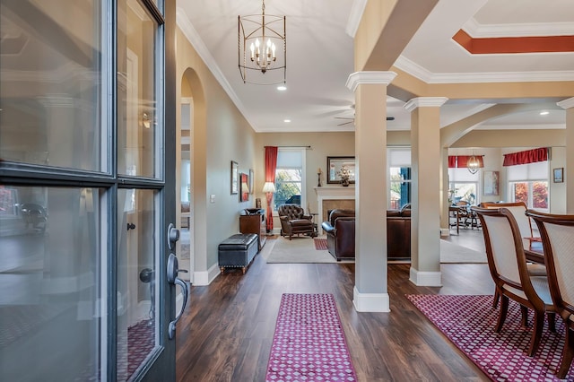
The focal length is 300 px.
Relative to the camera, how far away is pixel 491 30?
3314 mm

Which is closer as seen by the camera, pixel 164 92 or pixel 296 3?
pixel 164 92

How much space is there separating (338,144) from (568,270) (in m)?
7.18

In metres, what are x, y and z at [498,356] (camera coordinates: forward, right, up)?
(2.16, 1.53, -1.20)

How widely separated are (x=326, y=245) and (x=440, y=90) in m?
3.95

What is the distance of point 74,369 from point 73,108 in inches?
22.2

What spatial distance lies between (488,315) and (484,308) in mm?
178

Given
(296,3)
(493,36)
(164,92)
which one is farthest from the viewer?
(493,36)

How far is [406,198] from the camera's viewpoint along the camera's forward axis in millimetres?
8750

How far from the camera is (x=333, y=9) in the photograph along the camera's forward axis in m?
2.89

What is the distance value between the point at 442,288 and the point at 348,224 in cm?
181

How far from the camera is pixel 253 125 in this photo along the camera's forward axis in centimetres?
806

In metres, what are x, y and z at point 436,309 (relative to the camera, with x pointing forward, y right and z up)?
(3.05, 1.53, -1.22)

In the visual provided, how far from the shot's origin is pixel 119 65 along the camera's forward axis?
74 cm

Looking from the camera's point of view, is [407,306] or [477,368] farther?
[407,306]

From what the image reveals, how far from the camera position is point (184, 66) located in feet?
10.4

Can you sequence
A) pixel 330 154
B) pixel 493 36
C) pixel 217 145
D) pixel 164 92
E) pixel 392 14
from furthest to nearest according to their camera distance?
pixel 330 154 → pixel 217 145 → pixel 493 36 → pixel 392 14 → pixel 164 92

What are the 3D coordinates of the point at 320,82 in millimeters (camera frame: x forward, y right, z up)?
(4910, 555, 1783)

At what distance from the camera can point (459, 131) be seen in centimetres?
685

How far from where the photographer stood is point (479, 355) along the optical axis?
7.14 feet

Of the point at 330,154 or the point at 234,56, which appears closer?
the point at 234,56

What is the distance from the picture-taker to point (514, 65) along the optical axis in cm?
363

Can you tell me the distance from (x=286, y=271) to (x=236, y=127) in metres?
3.04
